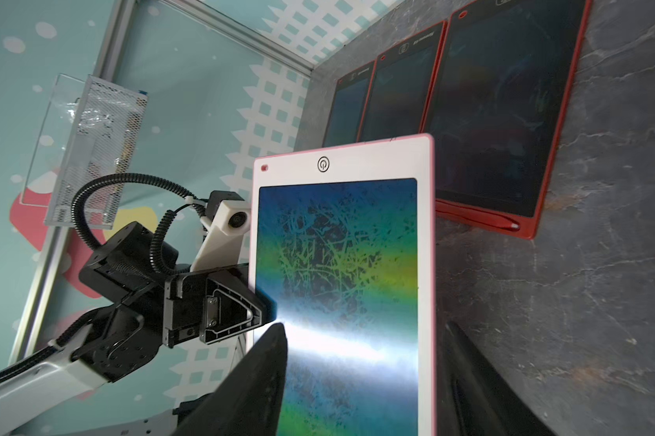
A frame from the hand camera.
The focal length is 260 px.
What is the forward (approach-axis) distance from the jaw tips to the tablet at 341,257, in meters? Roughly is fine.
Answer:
Something like 0.10 m.
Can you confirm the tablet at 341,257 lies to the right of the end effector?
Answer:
No.
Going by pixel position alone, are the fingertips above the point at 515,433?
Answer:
Yes.
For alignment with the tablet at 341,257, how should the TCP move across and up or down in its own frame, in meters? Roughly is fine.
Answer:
Go 0.02 m to the left and 0.05 m down.
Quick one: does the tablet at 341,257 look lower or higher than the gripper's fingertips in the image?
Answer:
In the image, the tablet at 341,257 appears higher than the gripper's fingertips.
